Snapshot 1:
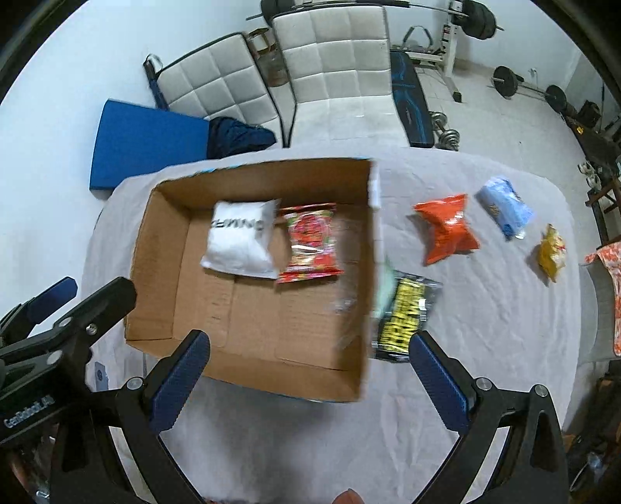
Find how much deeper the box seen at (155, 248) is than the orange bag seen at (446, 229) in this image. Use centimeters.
5.4 cm

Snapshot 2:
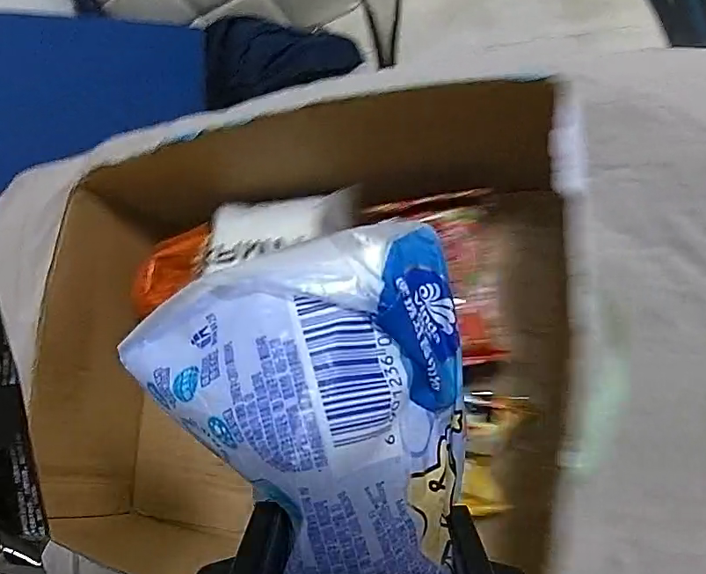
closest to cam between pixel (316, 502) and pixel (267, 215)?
pixel (316, 502)

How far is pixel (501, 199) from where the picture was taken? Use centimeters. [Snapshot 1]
26.7 cm

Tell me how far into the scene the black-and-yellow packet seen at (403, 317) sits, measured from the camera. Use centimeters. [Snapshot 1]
29.0 cm

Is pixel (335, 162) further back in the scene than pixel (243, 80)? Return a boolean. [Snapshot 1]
false

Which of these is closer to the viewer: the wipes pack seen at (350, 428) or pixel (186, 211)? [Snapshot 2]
the wipes pack seen at (350, 428)

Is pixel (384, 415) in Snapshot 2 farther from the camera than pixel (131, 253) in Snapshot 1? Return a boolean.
false

